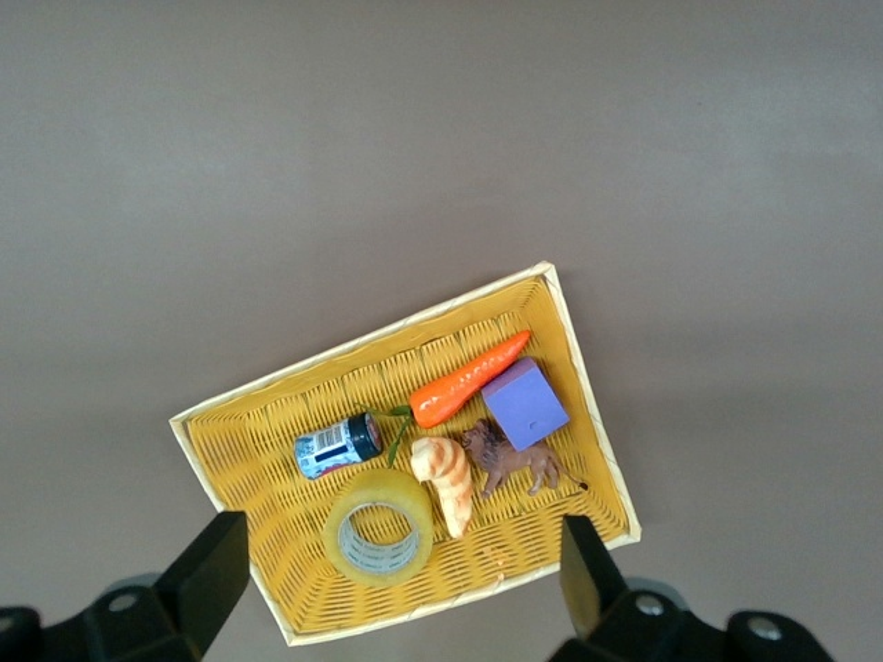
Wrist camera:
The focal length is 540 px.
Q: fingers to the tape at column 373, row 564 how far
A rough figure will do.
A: Distance is 44 cm.
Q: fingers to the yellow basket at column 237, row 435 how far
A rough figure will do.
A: Distance is 45 cm.
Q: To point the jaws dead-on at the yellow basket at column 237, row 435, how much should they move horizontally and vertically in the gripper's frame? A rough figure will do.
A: Move 20 cm to the left and 9 cm down.
